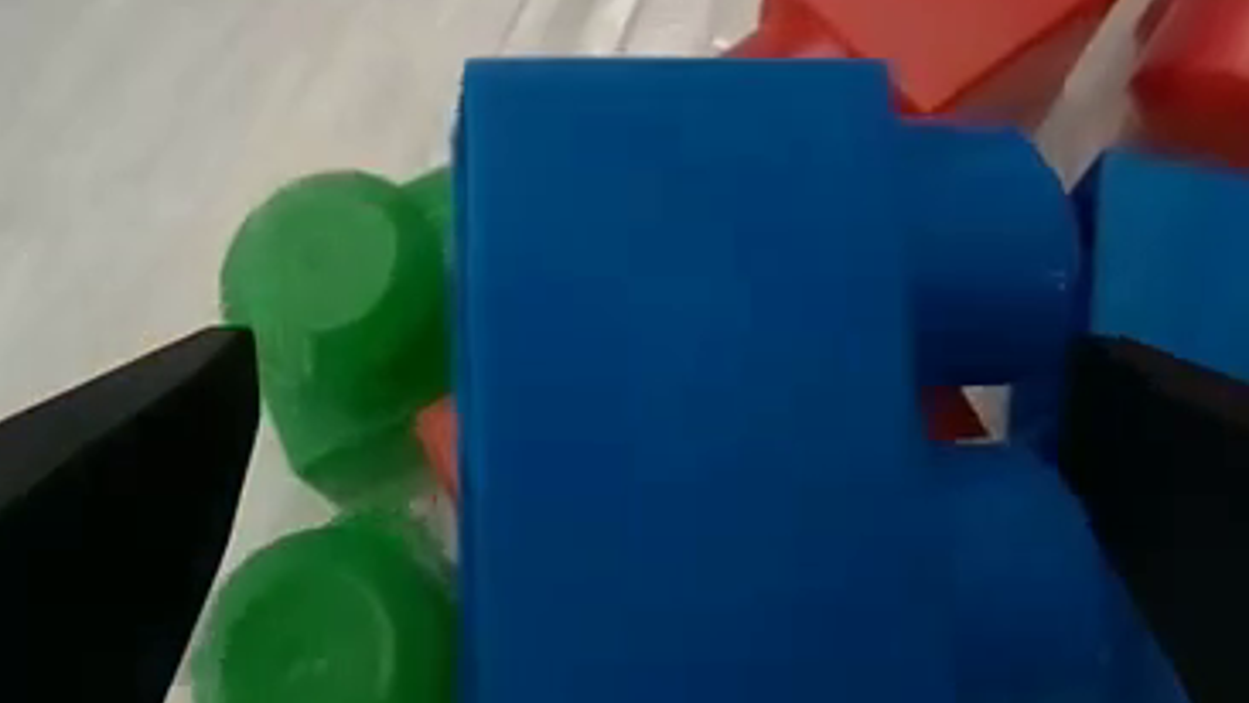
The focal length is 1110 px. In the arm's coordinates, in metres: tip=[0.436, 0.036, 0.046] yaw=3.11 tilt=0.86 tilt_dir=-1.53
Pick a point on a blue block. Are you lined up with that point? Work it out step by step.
Blue block: pixel (742, 387)
Spot straight below the gripper: (631, 385)
Offset right in the image ≈ 0.009 m
Offset up in the image ≈ -0.008 m
Image right, in the arm's axes = (cos(yaw), sin(yaw)) = (cos(3.11), sin(3.11)) = (-1.000, 0.032)
Image up, in the arm's axes = (-sin(yaw), cos(yaw)) = (-0.032, -1.000)
Move = offset right × image right + offset up × image up = 0.009 × (-1.000, 0.032) + (-0.008) × (-0.032, -1.000) = (-0.009, 0.008) m
Goal = tip + move = (0.436, 0.036) + (-0.009, 0.008) = (0.427, 0.044) m
Distance to move = √((-0.009)² + 0.008²) = 0.012 m
Lined up (within 0.02 m)? 0.012 < 0.02, so yes
